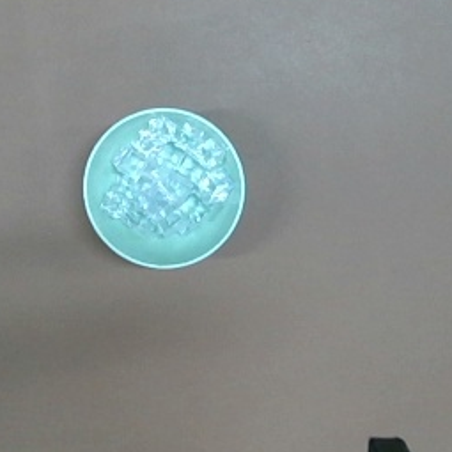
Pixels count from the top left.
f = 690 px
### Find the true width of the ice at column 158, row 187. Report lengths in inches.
4.1 in

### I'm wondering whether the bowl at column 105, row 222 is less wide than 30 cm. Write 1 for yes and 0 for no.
1

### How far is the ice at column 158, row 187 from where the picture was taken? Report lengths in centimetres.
59.3 cm

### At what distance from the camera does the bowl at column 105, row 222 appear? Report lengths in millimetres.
586 mm

